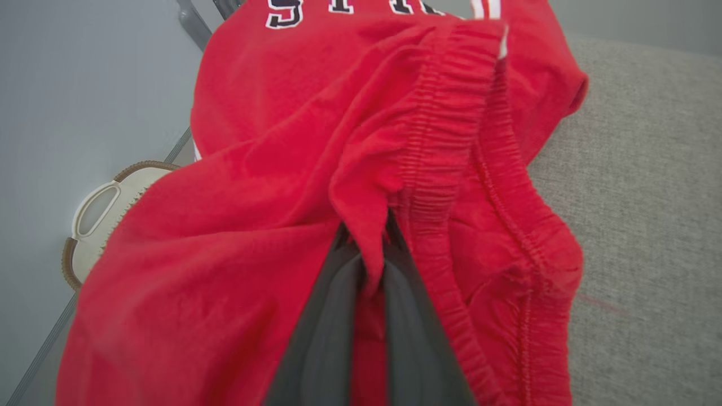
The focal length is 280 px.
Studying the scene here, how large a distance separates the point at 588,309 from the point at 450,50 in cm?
11.4

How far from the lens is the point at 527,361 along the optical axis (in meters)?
0.102

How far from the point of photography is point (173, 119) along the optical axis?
53.5cm

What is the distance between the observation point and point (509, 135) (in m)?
0.106

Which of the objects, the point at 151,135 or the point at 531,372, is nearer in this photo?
the point at 531,372

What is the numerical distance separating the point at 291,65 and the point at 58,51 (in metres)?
0.466

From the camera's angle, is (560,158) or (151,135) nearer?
(560,158)

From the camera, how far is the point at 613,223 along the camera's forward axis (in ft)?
0.388

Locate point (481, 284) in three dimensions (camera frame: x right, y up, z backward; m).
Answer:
(0.046, -0.034, -0.103)

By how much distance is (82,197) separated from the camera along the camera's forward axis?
0.429 meters

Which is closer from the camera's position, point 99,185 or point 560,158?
point 560,158

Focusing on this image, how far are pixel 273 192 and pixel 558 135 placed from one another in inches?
5.71

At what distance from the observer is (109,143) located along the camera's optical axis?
0.444 m

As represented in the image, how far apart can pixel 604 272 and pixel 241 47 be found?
0.633 ft

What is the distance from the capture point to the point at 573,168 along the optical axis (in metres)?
0.132

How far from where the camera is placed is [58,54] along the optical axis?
1.145 ft

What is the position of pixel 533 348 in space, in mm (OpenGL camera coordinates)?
(67, -59, -103)
